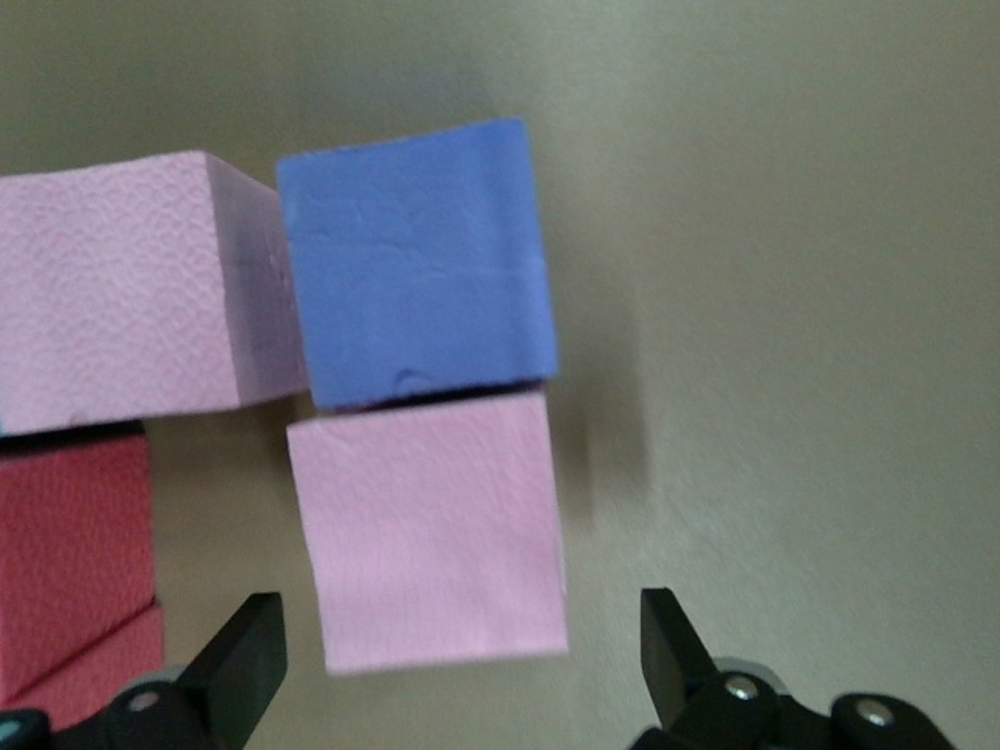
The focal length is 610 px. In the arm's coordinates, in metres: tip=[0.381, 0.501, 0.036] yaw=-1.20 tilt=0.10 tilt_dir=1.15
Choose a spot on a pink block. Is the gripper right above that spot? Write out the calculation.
Pink block: at (430, 524)
Going straight down, the gripper lands at: (464, 597)
Offset right in the image ≈ -0.004 m
Offset up in the image ≈ 0.027 m
Image right, in the arm's axes = (cos(yaw), sin(yaw)) = (cos(-1.20), sin(-1.20)) = (0.362, -0.932)
Image up, in the arm's axes = (-sin(yaw), cos(yaw)) = (0.932, 0.362)
Move = offset right · image right + offset up · image up = -0.004 · (0.362, -0.932) + 0.027 · (0.932, 0.362) = (0.024, 0.014) m
New position = tip + move = (0.381, 0.501) + (0.024, 0.014) = (0.405, 0.515) m
Distance to move = √(0.024² + 0.014²) = 0.028 m
Lined up (within 0.02 m)? 0.028 ≥ 0.02, so no
